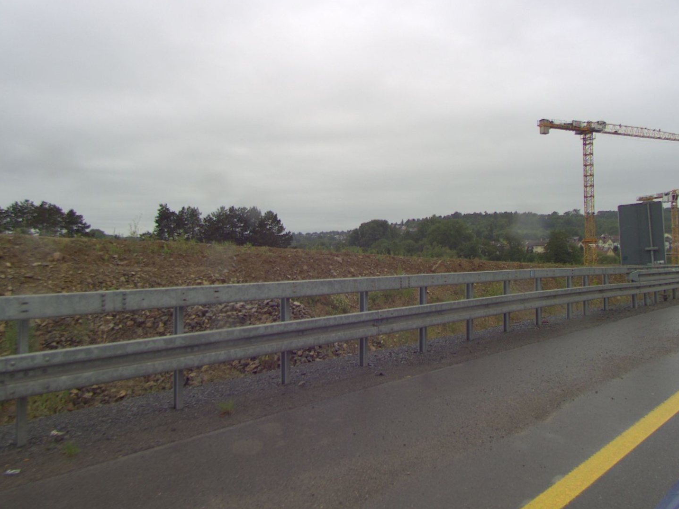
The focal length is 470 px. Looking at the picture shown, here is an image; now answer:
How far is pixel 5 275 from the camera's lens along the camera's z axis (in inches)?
356

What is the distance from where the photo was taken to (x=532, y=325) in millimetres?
9552

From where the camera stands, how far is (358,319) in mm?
13826

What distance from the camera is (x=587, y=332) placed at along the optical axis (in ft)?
28.7

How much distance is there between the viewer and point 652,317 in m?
10.8

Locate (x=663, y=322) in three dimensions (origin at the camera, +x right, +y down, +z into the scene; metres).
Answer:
(6.72, 1.36, 10.15)

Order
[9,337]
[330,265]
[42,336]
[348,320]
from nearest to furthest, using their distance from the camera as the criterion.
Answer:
[9,337] < [42,336] < [348,320] < [330,265]

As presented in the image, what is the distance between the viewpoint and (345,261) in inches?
659

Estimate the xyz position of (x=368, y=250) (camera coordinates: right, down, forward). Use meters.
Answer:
(1.15, -0.17, 19.09)

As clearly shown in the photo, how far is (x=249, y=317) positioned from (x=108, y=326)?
8.18 feet

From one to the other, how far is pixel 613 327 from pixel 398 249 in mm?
11423

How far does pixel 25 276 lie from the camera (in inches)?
364

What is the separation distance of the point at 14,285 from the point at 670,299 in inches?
702

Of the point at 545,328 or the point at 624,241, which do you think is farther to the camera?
the point at 624,241

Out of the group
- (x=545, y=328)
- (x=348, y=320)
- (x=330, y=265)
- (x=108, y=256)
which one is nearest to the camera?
(x=545, y=328)

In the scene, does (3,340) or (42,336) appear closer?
(3,340)

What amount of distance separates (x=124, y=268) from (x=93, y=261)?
2.25 ft

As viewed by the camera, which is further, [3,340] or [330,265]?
[330,265]

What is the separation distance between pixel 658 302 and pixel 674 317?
398 cm

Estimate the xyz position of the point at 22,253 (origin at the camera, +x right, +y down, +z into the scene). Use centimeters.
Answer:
(-686, -3, 985)

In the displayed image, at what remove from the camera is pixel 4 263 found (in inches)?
366

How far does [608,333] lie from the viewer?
8733 millimetres

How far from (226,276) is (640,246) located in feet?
44.3
